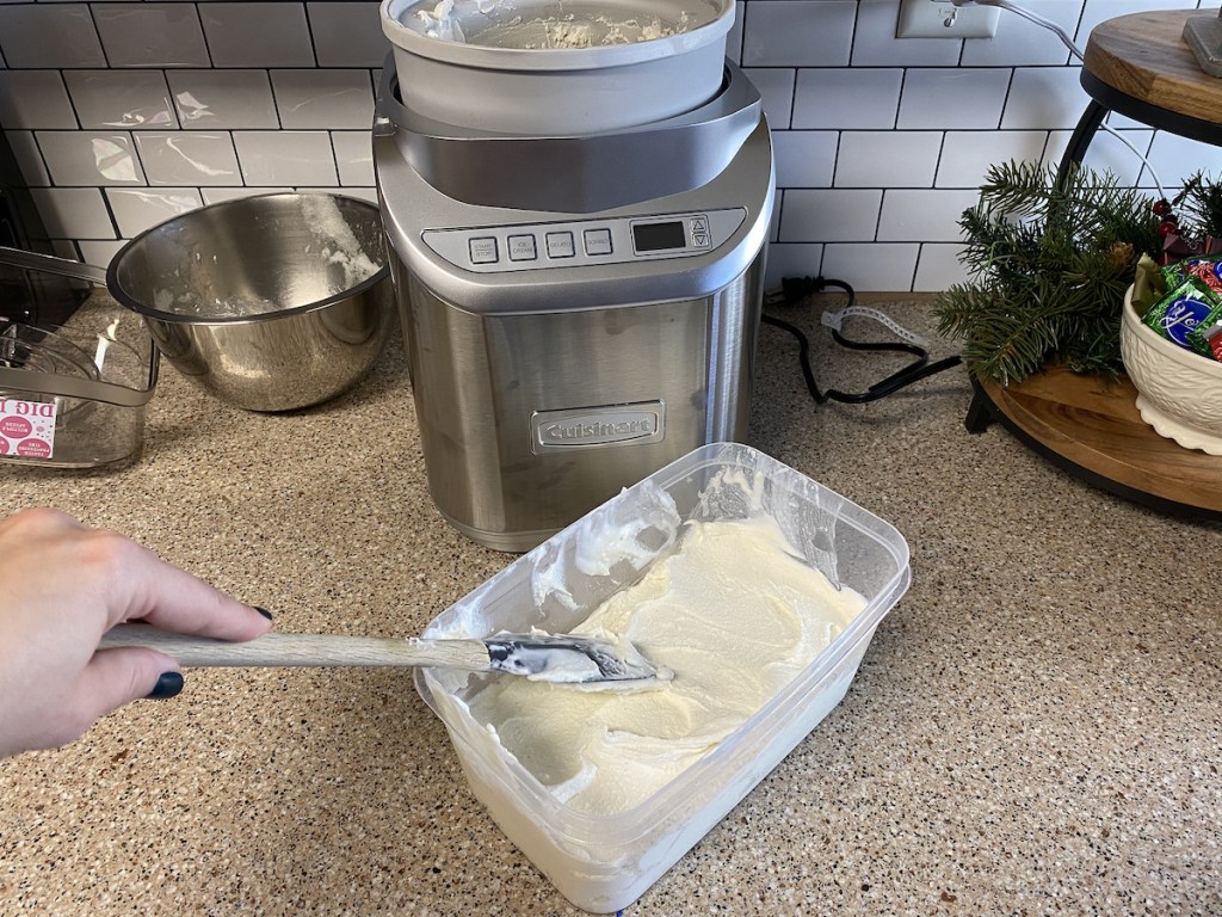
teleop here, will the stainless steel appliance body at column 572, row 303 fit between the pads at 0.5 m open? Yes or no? Yes.
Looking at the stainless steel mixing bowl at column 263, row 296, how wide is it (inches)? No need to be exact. 8 in wide.
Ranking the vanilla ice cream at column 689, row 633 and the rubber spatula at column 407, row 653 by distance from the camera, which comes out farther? The vanilla ice cream.
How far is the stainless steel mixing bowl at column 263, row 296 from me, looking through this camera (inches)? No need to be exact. Close to 36 in.
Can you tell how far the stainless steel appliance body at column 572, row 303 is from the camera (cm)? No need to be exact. The camera is 66 cm from the stainless steel appliance body at column 572, row 303.
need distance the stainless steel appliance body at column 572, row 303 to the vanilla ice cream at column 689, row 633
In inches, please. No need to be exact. The distance is about 7 in.
